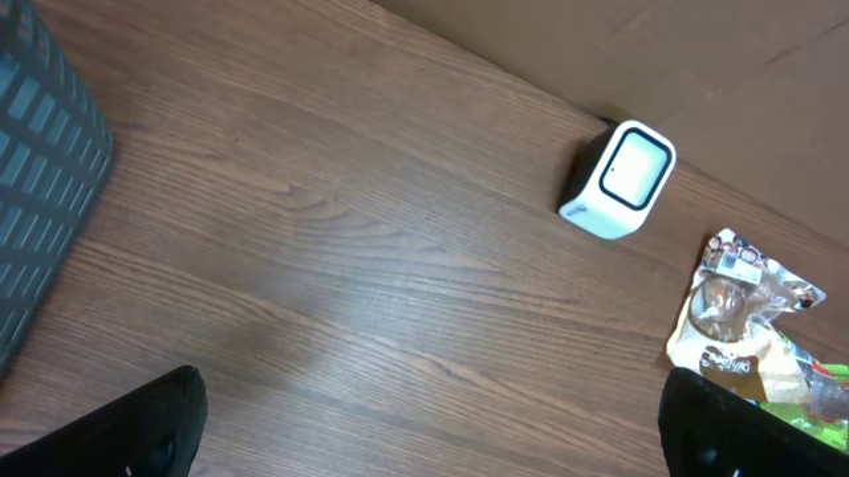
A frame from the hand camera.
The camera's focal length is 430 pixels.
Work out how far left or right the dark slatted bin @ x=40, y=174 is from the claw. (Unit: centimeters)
25.8 to the left
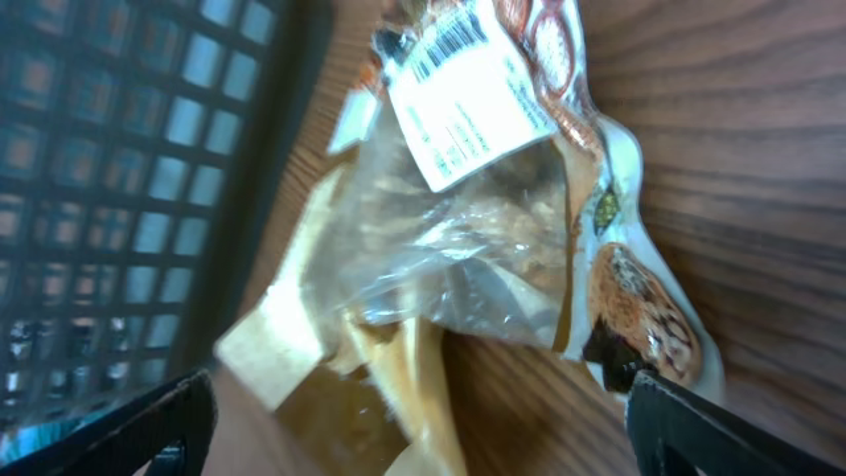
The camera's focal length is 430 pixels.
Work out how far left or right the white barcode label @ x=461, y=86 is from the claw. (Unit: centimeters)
1.2 to the right
